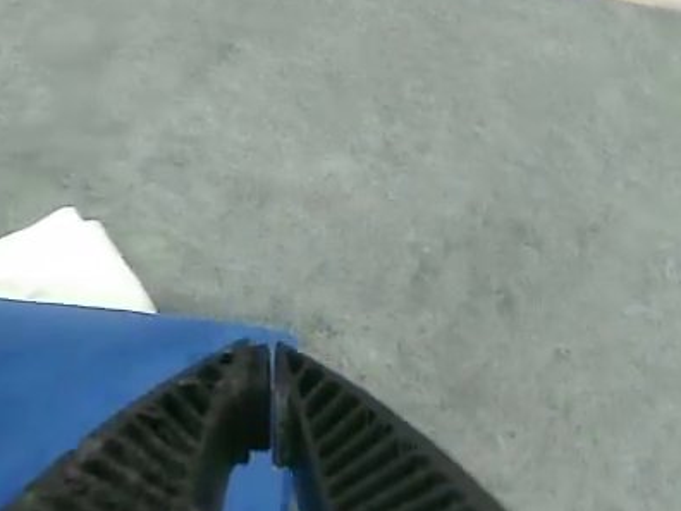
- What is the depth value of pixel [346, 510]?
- 9.4 centimetres
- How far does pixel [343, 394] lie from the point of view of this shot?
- 11.4 centimetres
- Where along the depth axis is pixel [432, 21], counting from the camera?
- 43.5 centimetres
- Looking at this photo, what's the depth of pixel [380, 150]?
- 40.1 centimetres
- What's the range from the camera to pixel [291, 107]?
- 39.1 centimetres
